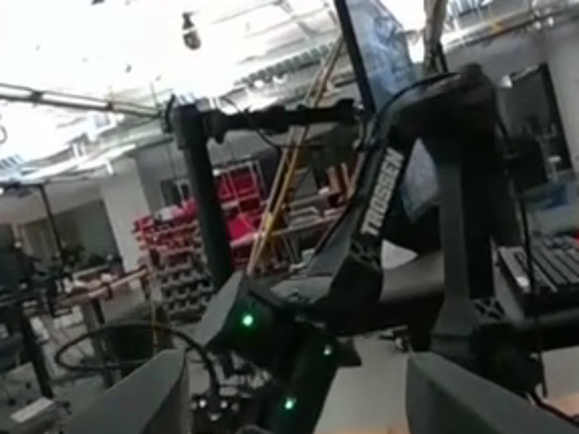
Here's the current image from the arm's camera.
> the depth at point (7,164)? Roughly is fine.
5.4 metres
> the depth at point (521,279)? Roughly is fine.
1.1 metres
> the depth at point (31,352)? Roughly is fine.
4.9 metres
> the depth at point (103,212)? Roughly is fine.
5.6 metres
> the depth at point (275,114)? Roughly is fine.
1.3 metres
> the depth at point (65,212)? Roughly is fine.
5.5 metres
